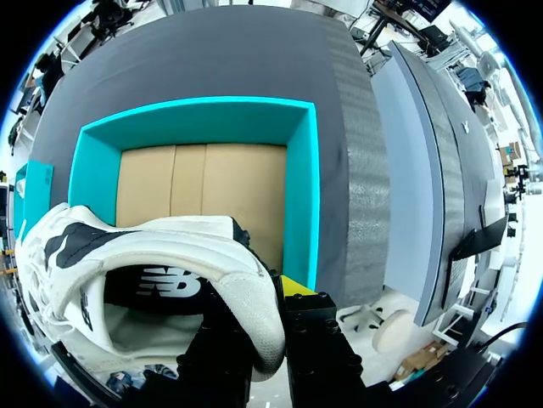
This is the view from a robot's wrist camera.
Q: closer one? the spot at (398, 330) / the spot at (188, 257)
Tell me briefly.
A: the spot at (188, 257)
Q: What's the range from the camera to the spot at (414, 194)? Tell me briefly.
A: It's about 54 cm away.
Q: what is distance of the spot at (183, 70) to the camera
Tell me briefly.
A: Maybe 30 cm.
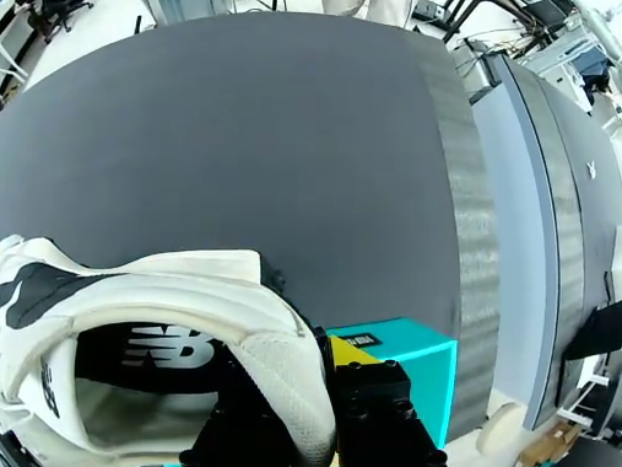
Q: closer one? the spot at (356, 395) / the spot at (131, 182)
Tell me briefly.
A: the spot at (356, 395)
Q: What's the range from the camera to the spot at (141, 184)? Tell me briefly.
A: It's about 36 cm away.
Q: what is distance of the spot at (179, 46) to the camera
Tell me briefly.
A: Maybe 39 cm.
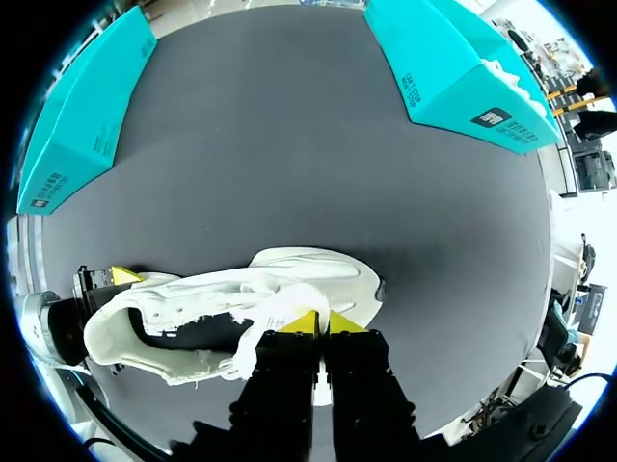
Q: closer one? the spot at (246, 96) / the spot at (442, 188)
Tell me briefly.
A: the spot at (246, 96)
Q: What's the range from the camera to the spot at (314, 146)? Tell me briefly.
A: It's about 20 cm away.
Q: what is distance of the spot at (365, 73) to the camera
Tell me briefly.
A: Maybe 21 cm.
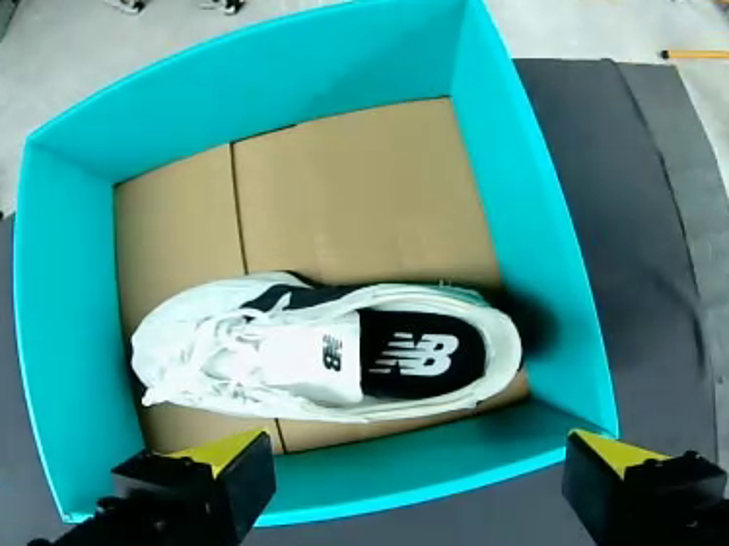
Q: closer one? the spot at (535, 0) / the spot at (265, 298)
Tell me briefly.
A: the spot at (265, 298)
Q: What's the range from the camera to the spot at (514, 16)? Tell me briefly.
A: It's about 125 cm away.
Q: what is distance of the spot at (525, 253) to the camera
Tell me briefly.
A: Maybe 26 cm.
